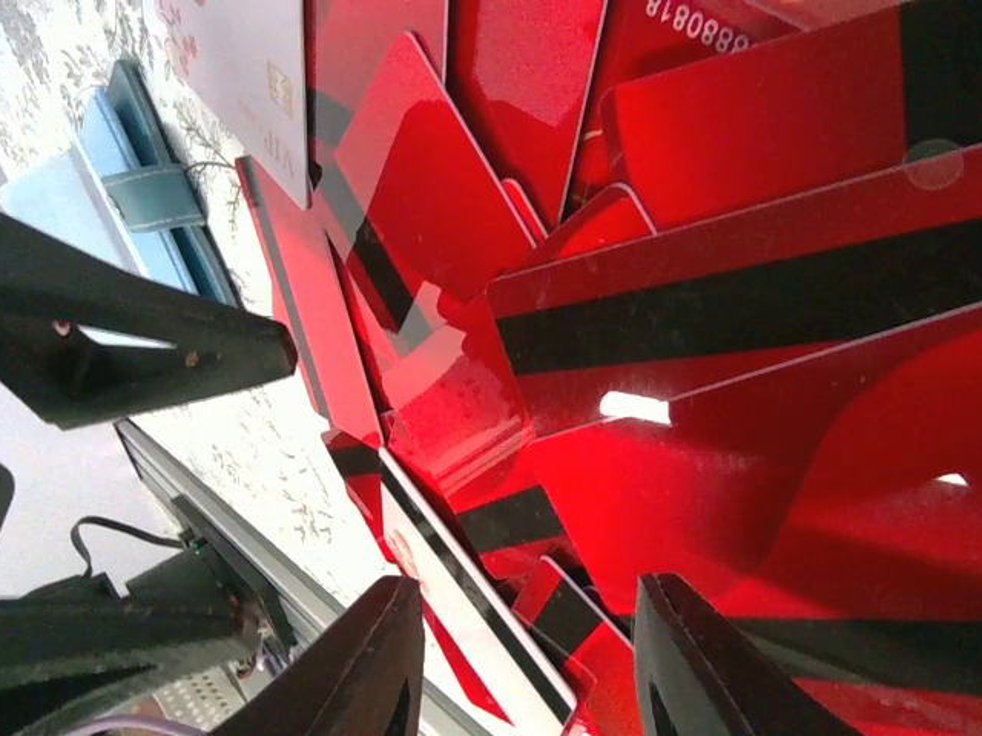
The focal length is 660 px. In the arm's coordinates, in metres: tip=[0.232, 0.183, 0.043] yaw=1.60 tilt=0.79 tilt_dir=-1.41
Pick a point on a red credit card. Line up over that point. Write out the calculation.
Red credit card: pixel (944, 75)
Going straight down, the gripper lands at: (646, 520)
Error right in the picture ≈ 0.025 m
Error up in the picture ≈ 0.069 m
Picture right, in the arm's axes = (cos(yaw), sin(yaw)) = (cos(1.60), sin(1.60)) = (-0.029, 1.000)
Picture up, in the arm's axes = (-sin(yaw), cos(yaw)) = (-1.000, -0.029)
Move = error right · picture right + error up · picture up = 0.025 · (-0.029, 1.000) + 0.069 · (-1.000, -0.029) = (-0.070, 0.023) m
New position = tip + move = (0.232, 0.183) + (-0.070, 0.023) = (0.162, 0.206) m
Distance to move = √((-0.070)² + 0.023²) = 0.074 m
Already lined up (within 0.02 m)? 0.074 ≥ 0.02, so no
